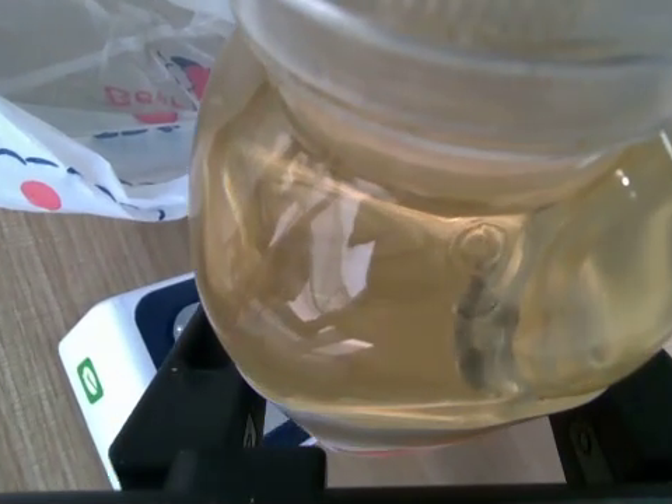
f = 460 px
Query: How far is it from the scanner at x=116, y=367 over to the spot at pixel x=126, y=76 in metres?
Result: I'd say 0.215m.
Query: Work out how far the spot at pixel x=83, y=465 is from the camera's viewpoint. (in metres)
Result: It's roughly 0.191m from the lens.
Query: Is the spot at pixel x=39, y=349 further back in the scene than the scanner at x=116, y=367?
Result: Yes
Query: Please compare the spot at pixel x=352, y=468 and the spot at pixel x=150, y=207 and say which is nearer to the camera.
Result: The spot at pixel x=150, y=207, it seems.
